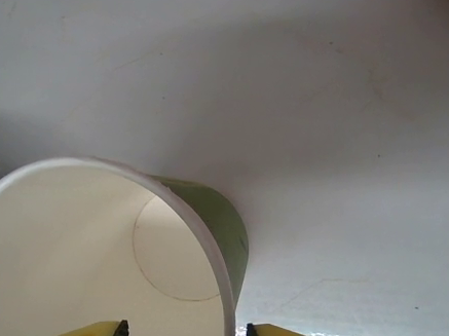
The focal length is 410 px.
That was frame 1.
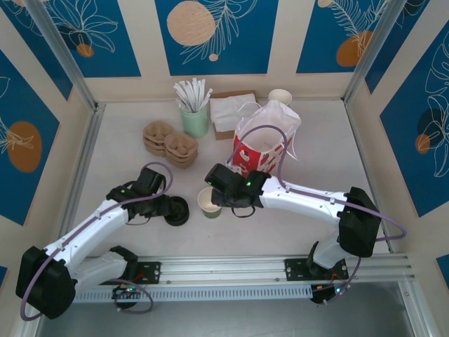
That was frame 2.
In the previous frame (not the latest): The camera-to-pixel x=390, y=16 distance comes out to 19.0 cm.
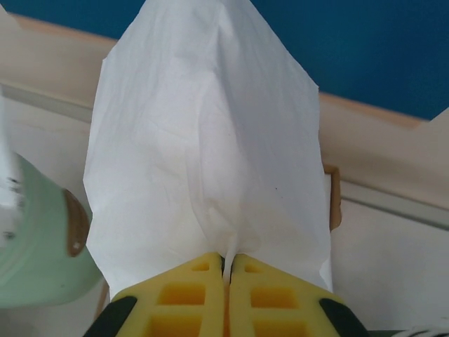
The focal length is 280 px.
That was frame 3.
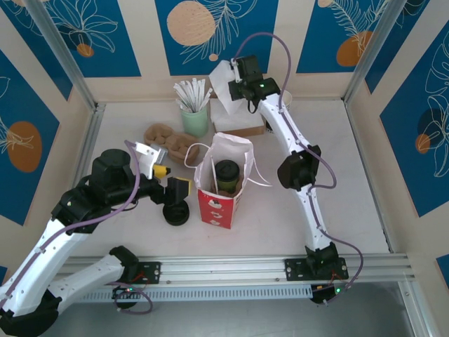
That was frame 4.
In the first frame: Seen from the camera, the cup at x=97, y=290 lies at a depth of 17.4 cm.
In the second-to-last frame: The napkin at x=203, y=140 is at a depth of 9.3 cm.
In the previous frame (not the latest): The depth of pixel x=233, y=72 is 10.2 cm.
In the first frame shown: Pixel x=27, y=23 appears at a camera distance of 23.0 cm.
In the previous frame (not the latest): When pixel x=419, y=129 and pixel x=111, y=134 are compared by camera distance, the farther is pixel x=419, y=129.
